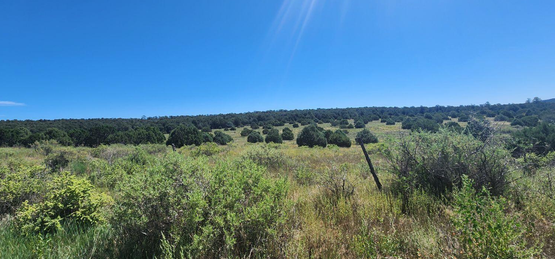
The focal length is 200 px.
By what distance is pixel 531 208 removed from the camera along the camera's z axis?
12.5 feet

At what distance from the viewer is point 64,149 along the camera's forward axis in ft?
38.4

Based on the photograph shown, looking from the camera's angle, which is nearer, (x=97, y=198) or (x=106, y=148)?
(x=97, y=198)

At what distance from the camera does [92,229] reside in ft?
10.0

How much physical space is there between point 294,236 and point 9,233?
14.0ft

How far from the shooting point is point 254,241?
2.61m

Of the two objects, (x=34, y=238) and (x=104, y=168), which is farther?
(x=104, y=168)

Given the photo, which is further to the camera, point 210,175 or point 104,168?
point 104,168

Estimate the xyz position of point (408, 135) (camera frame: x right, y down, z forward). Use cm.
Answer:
(373, 18, 592)

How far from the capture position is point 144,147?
17657mm

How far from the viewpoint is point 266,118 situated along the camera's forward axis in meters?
59.8

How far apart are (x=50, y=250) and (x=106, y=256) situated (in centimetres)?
74

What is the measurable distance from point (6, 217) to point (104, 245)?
260cm

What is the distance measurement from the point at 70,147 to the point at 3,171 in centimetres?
1210

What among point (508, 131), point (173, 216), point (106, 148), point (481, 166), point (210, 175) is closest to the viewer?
point (173, 216)

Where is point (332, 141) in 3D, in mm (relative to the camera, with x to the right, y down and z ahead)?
(7179, 1619, 26780)

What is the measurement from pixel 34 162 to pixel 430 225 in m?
15.5

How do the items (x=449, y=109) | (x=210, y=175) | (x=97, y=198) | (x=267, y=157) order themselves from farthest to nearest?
(x=449, y=109), (x=267, y=157), (x=97, y=198), (x=210, y=175)

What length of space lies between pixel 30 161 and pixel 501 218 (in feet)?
57.3

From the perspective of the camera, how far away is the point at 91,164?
8998 mm

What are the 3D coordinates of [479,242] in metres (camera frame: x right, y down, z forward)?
(2.27, 1.27, 2.35)

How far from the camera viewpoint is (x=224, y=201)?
8.25ft

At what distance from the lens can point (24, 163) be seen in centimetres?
839
